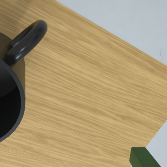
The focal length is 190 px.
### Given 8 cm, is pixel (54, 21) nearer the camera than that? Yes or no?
No.

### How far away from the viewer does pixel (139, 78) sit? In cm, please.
24.9 cm.

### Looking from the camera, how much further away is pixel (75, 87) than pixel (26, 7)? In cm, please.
4.9 cm.

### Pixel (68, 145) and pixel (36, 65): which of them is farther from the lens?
Pixel (68, 145).

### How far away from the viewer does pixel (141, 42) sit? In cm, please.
23.0 cm.

